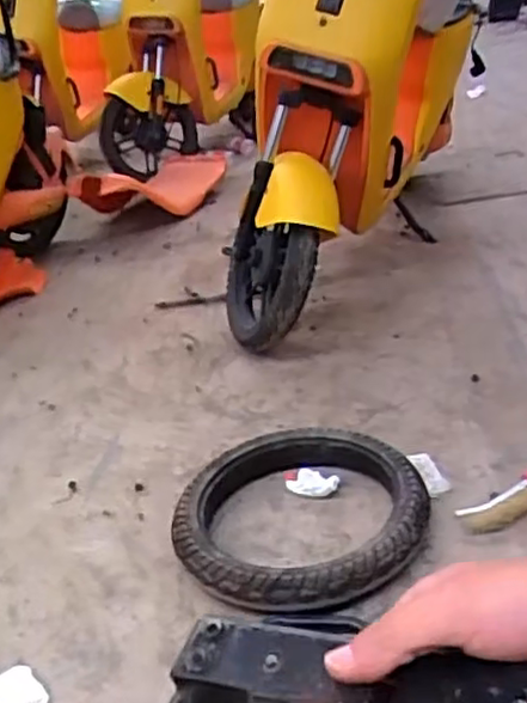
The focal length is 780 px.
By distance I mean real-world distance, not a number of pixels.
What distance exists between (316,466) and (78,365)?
683 mm

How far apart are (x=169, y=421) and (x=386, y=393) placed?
0.404 m

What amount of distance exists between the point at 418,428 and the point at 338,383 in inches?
8.70

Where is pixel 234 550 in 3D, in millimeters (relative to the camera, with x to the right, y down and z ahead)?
(-41, 282, 1121)

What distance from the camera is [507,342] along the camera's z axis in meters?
1.569

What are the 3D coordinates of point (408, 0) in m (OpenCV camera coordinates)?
(0.327, -0.794, 1.743)

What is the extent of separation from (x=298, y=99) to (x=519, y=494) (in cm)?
85.4

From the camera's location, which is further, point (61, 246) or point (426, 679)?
point (61, 246)

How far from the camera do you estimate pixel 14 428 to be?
151.9 cm

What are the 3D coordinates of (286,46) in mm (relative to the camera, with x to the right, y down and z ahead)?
(43, -581, 1473)

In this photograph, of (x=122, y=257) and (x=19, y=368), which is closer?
(x=19, y=368)

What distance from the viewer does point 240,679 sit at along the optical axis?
35.0 cm

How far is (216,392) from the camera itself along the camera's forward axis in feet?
4.950

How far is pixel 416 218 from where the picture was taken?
230.2cm

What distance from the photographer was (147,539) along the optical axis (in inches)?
46.41

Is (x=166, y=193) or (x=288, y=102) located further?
(x=166, y=193)

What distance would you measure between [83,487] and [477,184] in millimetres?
1776

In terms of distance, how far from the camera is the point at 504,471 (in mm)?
1187

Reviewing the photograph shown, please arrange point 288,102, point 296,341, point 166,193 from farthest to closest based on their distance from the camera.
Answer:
point 166,193 > point 296,341 > point 288,102

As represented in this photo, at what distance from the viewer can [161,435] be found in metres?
1.402

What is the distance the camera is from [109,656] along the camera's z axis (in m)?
0.984

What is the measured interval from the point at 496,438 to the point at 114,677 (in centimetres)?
69.2

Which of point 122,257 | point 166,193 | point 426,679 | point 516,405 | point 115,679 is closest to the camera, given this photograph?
point 426,679
